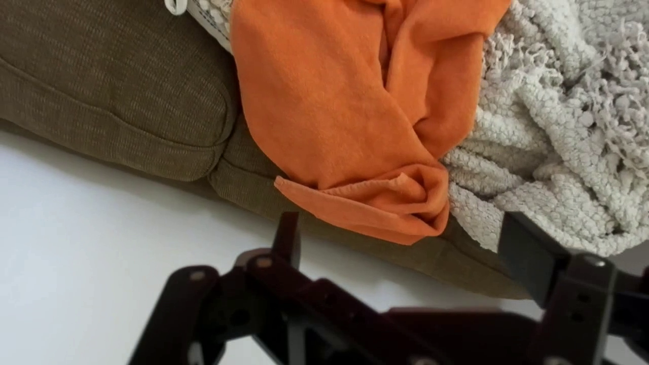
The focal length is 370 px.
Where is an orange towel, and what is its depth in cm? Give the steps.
Position in the image: (359, 67)
Edges: (247, 122), (472, 122)
Size in pixels = 472 - 247 = 225 px
Actual size ≈ 30.0 cm
Distance from the camera = focal length * actual size / size in pixels = 370 * 30.0 / 225 = 49.3 cm
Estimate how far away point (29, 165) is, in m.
0.597
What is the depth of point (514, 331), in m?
0.088
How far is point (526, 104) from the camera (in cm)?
50.0
